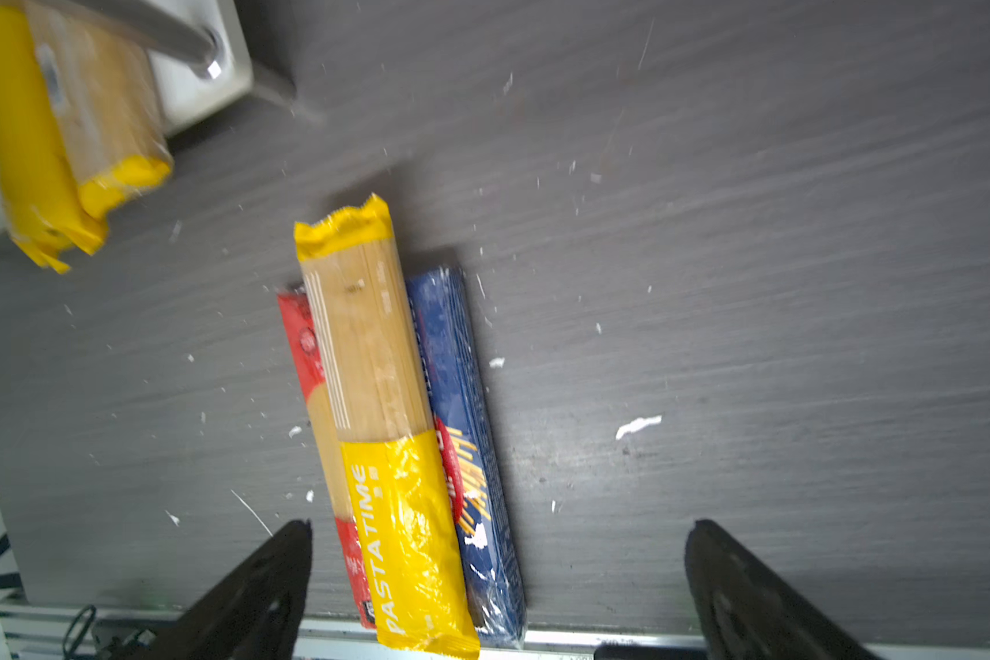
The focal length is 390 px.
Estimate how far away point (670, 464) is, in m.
0.282
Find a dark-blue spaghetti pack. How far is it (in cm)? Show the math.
Pixel: (437, 291)
Edges: (444, 464), (494, 454)
Size in the image = sqrt((494 - 444)**2 + (464 - 454)**2) = 51 px
Actual size ~ 3.9 cm
Distance from the camera = focal length * actual size / size in the image = 390 * 3.9 / 51 = 29.8 cm
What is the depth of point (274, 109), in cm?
33.8
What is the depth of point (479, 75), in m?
0.286
